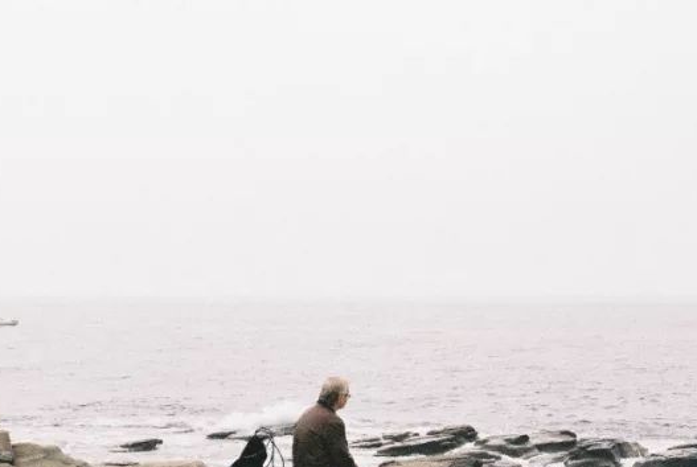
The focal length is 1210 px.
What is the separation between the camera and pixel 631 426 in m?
50.5

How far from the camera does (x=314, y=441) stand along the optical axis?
13.3 metres

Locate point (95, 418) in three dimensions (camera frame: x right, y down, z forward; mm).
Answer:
(-11309, 8352, 54869)

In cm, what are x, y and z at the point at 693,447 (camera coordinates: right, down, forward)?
(1032, 641, 3521)

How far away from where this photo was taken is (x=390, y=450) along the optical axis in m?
37.4

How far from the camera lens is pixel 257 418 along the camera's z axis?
174ft

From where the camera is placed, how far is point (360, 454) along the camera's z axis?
124ft

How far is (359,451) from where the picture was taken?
1511 inches

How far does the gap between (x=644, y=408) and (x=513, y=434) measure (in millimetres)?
22019

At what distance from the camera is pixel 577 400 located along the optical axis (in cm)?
6508

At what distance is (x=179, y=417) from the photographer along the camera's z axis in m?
55.5

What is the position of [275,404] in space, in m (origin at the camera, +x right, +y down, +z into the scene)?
(-3.75, 8.86, 62.58)

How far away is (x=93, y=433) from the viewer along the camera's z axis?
47.8m
